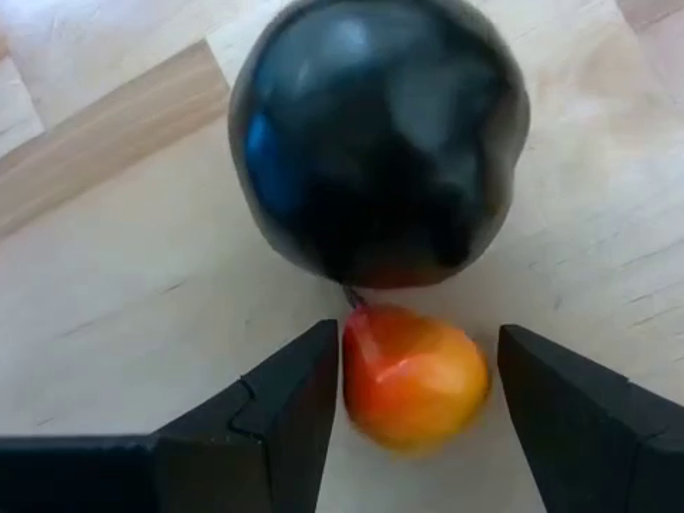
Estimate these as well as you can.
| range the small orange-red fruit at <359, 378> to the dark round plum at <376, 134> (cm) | 5.1 |
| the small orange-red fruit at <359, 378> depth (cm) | 9.6 |
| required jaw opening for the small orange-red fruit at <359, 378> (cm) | 3.1 |
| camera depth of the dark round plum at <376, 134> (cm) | 6.9 |
